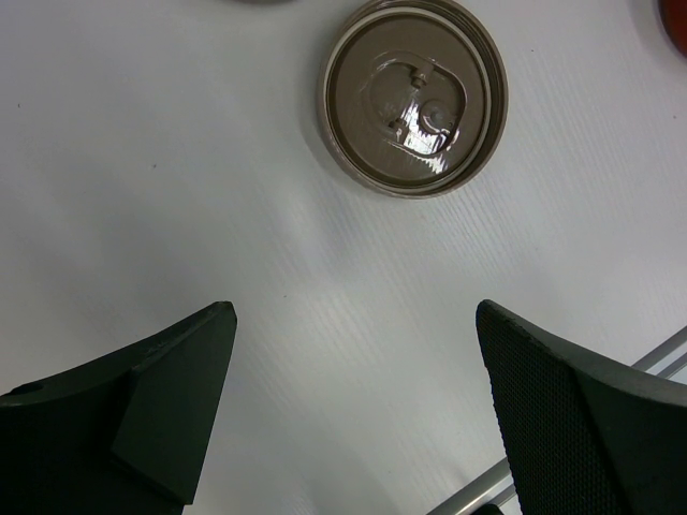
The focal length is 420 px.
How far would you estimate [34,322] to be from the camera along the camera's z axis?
227mm

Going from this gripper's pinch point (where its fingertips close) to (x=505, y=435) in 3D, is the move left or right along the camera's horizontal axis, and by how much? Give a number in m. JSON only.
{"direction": "right", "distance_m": 0.045}

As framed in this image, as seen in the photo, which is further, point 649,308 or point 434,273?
point 649,308

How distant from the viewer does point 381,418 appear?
283mm

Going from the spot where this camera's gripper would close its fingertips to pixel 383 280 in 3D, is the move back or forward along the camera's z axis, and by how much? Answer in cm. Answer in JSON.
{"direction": "forward", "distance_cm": 12.0}

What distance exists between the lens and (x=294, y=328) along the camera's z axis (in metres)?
0.261

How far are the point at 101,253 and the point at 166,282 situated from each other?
38mm

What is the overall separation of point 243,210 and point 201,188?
2.6 centimetres

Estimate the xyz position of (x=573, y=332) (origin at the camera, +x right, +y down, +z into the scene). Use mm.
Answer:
(167, 55, 309)

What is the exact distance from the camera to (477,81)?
0.844ft

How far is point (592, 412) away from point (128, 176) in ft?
0.775

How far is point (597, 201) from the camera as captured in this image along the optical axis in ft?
0.976

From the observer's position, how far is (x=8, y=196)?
216 mm

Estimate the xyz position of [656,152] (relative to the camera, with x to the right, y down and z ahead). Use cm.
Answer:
(22.5, -7.7, 30.3)

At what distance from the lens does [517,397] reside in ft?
0.363

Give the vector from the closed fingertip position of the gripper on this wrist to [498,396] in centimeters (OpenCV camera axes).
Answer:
(4.4, 2.3, -2.3)

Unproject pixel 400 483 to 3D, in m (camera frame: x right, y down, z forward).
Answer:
(0.037, 0.159, 0.293)

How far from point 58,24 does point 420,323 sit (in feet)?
0.864

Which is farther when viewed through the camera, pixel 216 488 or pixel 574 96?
pixel 574 96

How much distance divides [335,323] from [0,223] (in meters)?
0.190

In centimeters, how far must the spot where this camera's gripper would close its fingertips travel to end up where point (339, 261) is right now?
11.4

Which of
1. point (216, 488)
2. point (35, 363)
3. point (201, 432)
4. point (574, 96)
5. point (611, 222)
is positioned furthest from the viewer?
point (611, 222)

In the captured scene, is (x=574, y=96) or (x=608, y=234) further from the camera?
(x=608, y=234)

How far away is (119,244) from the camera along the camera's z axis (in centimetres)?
23.1

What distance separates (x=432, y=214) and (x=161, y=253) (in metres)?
0.166

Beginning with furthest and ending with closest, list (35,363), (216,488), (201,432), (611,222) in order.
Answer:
(611,222)
(216,488)
(35,363)
(201,432)

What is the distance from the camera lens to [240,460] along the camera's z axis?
0.264 metres
